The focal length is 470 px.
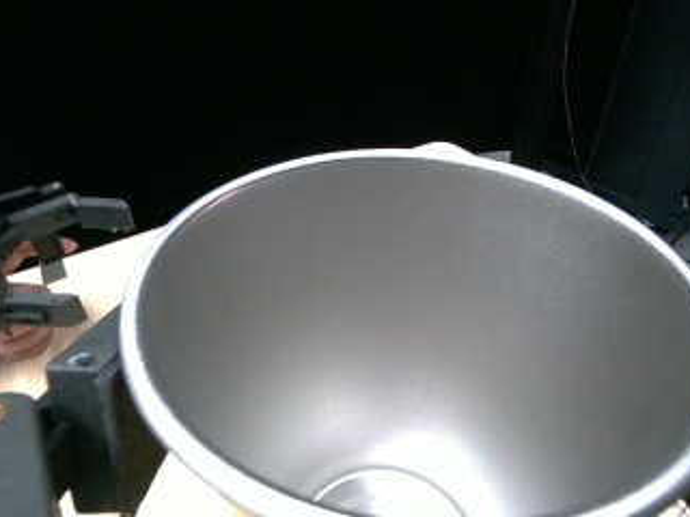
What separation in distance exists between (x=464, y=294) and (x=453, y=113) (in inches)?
52.69

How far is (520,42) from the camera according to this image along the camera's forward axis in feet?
4.40

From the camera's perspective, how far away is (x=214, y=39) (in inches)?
35.83

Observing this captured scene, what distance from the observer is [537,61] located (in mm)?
1364

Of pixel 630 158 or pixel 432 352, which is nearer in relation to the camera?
pixel 432 352

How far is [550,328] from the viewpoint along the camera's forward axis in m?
0.09

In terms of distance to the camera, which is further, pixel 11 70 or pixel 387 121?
pixel 387 121

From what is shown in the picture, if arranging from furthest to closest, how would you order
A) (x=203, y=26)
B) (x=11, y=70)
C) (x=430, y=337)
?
(x=203, y=26)
(x=11, y=70)
(x=430, y=337)

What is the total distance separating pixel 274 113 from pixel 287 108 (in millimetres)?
32

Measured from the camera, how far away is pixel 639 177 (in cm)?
147.6

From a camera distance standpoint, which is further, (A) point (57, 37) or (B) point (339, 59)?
(B) point (339, 59)

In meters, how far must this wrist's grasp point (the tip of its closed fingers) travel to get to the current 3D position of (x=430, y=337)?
0.02

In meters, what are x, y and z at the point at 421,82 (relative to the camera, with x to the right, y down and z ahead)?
(0.201, -0.462, 1.228)

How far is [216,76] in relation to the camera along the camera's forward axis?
0.94m

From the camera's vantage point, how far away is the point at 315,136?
1.13 metres

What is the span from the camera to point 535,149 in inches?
59.68

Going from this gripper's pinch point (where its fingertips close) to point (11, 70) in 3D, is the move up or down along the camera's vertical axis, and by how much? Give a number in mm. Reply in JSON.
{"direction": "up", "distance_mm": 317}

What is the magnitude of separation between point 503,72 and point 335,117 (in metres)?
0.58

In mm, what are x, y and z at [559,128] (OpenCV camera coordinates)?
(728, -443, 1579)

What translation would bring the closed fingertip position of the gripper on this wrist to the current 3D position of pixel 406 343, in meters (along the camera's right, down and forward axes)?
(0.006, 0.015, 0.006)

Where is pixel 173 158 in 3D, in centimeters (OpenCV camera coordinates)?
(-35.7, -20.9, 97.7)

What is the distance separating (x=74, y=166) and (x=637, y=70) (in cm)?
149.9

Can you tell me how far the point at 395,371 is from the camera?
122mm

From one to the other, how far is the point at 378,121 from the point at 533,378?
1.18m

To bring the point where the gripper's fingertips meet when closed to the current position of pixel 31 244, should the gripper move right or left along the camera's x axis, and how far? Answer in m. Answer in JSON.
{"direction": "left", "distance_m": 0.258}

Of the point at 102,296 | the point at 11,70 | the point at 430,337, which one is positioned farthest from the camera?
the point at 11,70

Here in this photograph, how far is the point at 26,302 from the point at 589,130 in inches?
65.13
